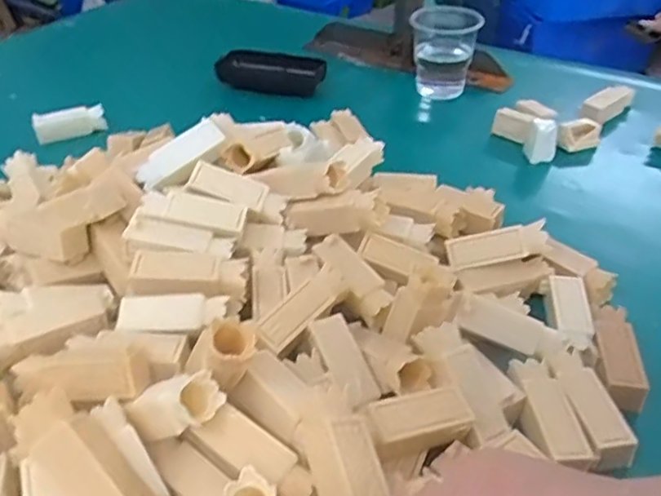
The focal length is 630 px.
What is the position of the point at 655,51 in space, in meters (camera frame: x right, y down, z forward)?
(1.044, -0.630, 2.021)

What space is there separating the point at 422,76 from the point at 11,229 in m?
0.41

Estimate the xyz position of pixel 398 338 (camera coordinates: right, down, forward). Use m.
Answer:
(0.035, 0.047, 0.327)

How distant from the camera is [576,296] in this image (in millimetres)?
374

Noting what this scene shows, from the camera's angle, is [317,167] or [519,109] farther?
[519,109]

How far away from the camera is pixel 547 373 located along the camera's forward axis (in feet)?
1.07

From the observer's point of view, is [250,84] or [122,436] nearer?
[122,436]

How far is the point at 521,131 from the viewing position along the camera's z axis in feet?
1.77

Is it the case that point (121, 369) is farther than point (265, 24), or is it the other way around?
point (265, 24)

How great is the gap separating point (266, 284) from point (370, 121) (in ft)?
1.03

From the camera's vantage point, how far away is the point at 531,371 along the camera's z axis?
32.6cm

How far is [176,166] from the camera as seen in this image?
397 mm

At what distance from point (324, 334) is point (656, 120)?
0.43 meters

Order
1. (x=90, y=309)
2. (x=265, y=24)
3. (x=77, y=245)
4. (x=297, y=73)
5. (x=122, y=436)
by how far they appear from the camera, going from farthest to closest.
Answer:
(x=265, y=24), (x=297, y=73), (x=77, y=245), (x=90, y=309), (x=122, y=436)

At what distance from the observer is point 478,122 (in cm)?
59.4

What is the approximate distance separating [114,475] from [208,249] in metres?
0.14

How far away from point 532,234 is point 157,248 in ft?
0.73

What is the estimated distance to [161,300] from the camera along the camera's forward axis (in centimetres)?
33.2

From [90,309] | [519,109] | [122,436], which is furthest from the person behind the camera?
[519,109]

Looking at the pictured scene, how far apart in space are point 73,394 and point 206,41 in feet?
2.95

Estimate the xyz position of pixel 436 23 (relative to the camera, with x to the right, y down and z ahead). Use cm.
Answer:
(10.3, -21.7, 60.7)

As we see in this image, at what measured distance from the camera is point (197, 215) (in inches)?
14.49

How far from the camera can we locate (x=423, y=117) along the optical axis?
1.994ft
